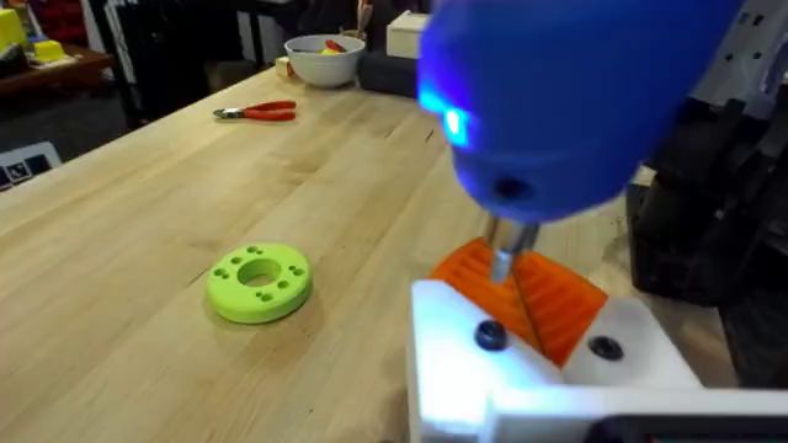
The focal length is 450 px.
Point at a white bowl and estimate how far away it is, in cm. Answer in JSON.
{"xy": [325, 57], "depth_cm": 79.7}
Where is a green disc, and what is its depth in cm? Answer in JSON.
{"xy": [259, 283], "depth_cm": 40.8}
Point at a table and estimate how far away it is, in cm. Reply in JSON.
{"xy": [185, 185], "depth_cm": 55.4}
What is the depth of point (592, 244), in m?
0.472
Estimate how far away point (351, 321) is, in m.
0.376
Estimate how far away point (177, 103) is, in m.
2.599
